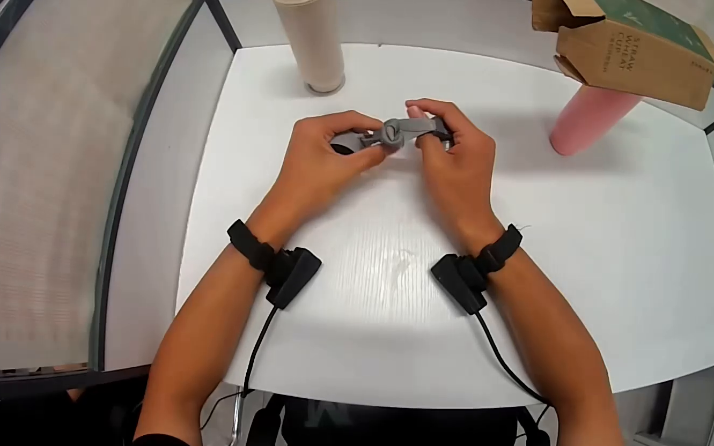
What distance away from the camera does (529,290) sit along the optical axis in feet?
0.945

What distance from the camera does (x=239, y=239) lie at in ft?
1.063

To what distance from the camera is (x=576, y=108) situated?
29.9cm

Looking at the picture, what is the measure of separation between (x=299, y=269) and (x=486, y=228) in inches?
7.70

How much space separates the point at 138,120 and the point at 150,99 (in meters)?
0.028

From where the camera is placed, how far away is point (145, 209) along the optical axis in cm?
36.4

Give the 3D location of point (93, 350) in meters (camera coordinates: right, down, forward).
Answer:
(-0.245, 0.116, 0.217)

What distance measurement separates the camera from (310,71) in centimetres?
36.8

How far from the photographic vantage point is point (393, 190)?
39.2cm

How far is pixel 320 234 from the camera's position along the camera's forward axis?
37.4cm

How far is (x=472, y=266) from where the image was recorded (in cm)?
31.8

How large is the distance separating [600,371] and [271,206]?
0.396m

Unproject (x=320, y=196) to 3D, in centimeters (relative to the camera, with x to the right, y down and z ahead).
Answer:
(-3.6, -2.6, 32.6)

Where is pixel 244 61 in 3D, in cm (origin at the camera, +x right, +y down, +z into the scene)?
(-16.8, -24.7, 43.8)

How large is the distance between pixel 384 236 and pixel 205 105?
318 millimetres

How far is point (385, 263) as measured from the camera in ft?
1.200
